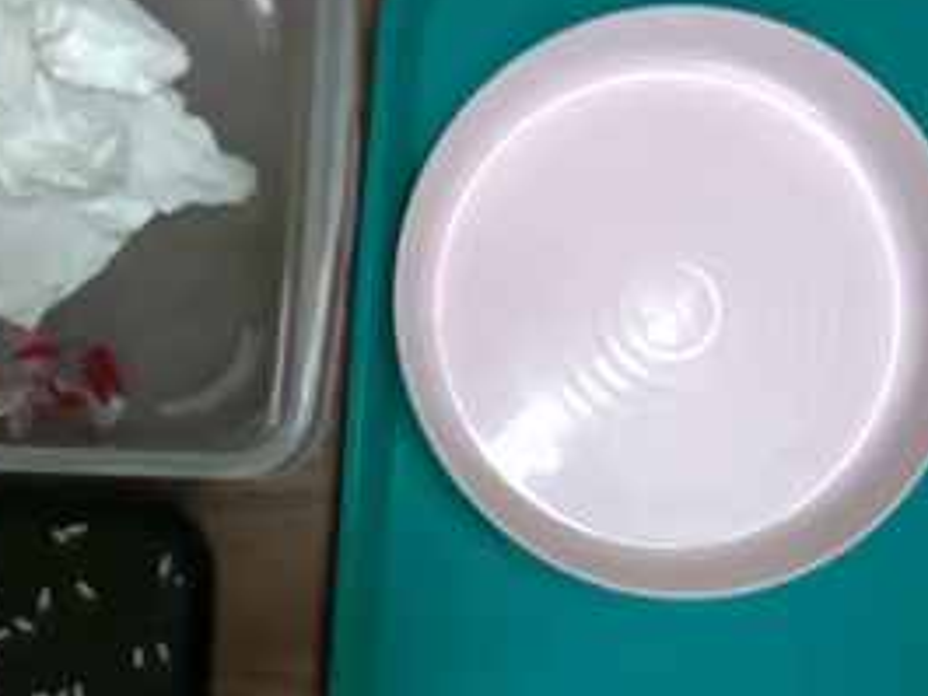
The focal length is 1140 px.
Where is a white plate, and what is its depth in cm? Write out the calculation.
Position in the image: (688, 250)
Edge pixels: (684, 8), (684, 596)
Size in the image = 596 - 8 = 588 px
Real size ≈ 18.8 cm
Distance from the camera = focal length × real size / size in the image = 1140 × 18.8 / 588 = 36.4 cm
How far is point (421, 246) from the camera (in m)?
0.360
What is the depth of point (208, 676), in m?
0.369
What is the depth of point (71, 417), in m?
0.329
